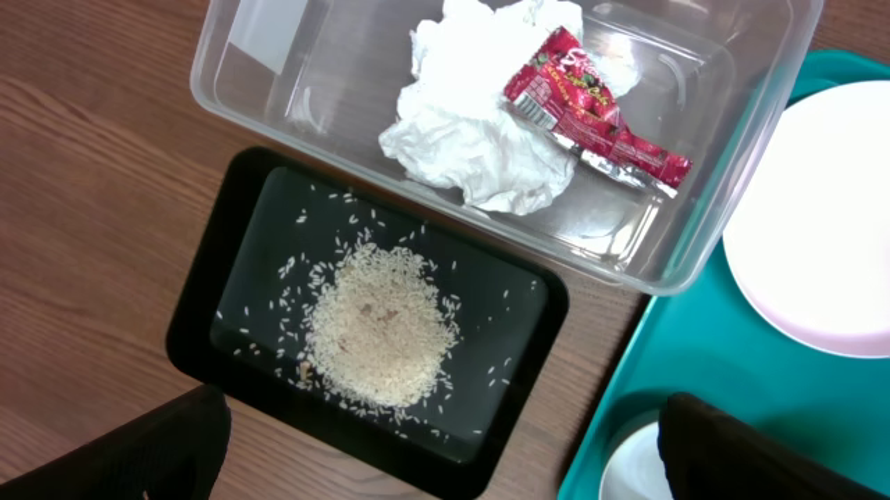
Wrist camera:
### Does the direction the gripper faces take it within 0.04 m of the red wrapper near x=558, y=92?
no

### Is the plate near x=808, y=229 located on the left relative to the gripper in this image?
no

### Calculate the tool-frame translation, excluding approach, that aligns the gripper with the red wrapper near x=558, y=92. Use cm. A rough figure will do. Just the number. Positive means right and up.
8, 3

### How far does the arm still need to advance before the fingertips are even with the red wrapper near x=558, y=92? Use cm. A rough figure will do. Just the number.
26

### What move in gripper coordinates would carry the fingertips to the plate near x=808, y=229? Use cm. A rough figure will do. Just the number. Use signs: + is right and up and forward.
26, -6, 23

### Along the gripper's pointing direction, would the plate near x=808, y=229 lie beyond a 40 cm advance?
no

